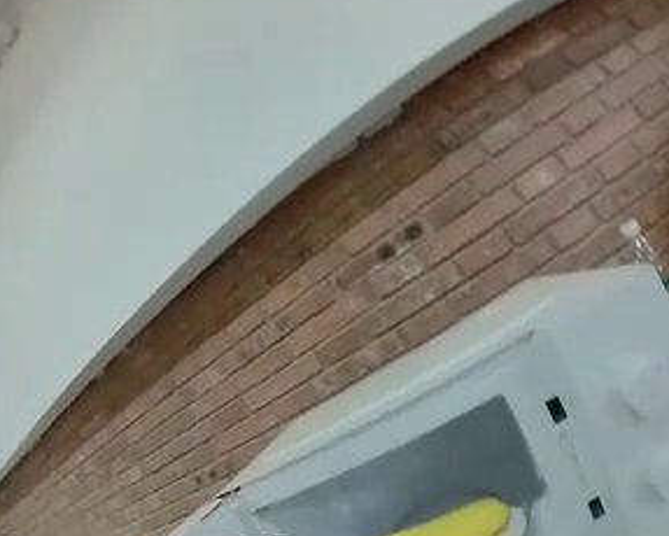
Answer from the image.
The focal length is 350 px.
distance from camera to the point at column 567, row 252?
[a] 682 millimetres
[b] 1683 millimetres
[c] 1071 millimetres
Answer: [a] 682 millimetres
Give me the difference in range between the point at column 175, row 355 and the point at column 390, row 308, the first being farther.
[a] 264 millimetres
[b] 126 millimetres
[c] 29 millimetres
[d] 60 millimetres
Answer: [b] 126 millimetres
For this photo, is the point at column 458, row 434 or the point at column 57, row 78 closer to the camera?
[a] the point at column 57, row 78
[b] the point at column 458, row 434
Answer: [b] the point at column 458, row 434
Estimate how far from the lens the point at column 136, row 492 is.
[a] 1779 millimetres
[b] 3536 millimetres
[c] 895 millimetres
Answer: [c] 895 millimetres
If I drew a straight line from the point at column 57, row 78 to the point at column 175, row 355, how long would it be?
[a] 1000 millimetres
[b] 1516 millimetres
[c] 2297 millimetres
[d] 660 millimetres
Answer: [a] 1000 millimetres
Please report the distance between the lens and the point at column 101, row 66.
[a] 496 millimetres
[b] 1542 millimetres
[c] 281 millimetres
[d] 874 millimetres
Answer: [d] 874 millimetres
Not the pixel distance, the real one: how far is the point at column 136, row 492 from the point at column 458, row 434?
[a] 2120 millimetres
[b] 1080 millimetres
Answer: [b] 1080 millimetres
